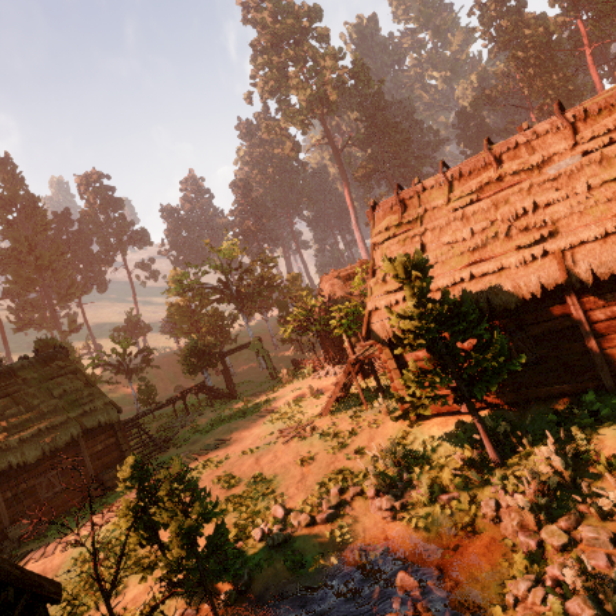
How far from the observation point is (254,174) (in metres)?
76.5

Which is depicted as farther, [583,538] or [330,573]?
[330,573]

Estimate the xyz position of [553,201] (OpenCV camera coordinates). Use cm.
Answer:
(717, -321, 1367)

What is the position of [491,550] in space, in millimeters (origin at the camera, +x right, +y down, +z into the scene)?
(3958, 5302, 10598)

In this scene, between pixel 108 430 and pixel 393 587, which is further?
pixel 108 430

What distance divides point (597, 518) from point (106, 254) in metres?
64.6

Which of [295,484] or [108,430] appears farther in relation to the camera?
[108,430]

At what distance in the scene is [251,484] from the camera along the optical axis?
54.3 feet

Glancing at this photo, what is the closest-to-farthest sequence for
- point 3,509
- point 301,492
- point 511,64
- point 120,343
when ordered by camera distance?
point 301,492 → point 3,509 → point 120,343 → point 511,64

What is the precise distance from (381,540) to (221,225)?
227 ft

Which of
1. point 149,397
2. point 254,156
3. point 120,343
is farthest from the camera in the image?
point 254,156

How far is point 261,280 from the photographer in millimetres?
44380

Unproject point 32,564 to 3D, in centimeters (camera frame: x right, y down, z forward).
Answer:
(-999, 919, 1563)

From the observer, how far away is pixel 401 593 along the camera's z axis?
10390 millimetres

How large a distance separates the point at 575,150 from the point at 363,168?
52.1 m

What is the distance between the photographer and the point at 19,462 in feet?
62.7

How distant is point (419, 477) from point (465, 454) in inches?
57.3

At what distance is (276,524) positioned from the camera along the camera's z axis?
1347 cm

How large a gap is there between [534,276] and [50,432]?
2142 centimetres

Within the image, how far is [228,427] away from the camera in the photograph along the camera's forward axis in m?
24.2

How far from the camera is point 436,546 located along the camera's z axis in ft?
37.7

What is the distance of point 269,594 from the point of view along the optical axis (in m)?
11.5

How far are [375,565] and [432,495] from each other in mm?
2359
